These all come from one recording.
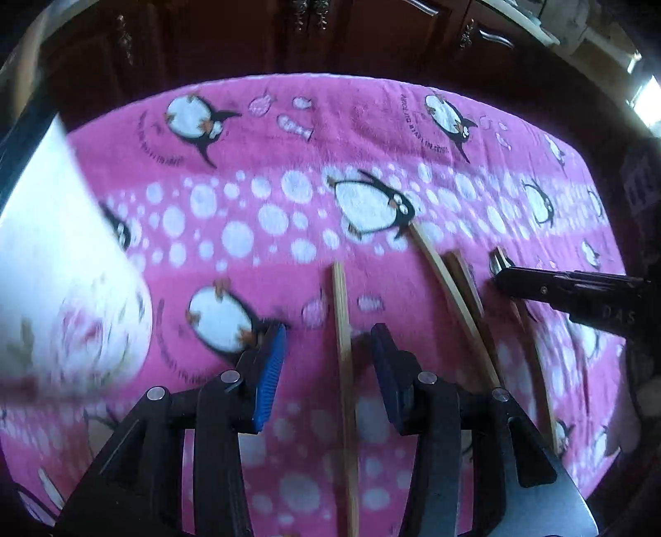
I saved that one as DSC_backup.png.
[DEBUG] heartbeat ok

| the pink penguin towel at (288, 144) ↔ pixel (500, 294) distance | 17 centimeters |
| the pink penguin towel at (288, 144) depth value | 15 centimeters |
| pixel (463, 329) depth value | 13 centimeters |
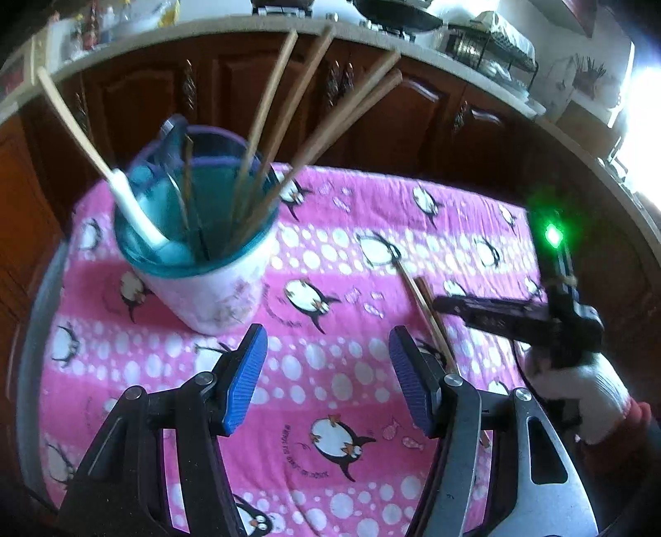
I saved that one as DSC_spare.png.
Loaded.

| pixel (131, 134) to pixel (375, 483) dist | 95 centimeters |
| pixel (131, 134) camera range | 52 centimeters |
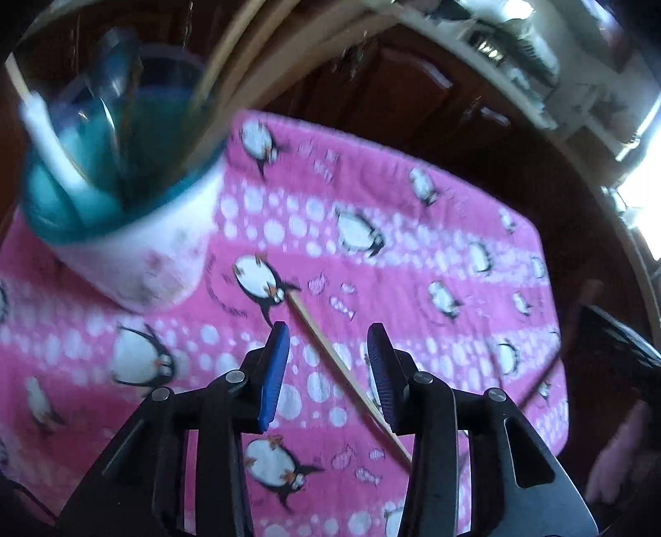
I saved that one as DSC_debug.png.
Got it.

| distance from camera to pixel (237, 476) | 4 centimeters |
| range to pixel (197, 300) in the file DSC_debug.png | 17 centimeters |
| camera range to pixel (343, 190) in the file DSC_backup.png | 16 centimeters |
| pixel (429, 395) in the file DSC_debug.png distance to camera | 7 centimeters |
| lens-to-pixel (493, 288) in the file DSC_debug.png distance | 30 centimeters |
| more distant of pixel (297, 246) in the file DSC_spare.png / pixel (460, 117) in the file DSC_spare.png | Pixel (460, 117) in the file DSC_spare.png |
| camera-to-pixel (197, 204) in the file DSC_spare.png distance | 18 centimeters |
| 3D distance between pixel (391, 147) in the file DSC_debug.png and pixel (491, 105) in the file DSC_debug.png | 40 centimeters |
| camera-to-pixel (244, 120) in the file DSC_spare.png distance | 61 centimeters |
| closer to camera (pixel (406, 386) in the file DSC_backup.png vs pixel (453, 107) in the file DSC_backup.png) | Pixel (406, 386) in the file DSC_backup.png |
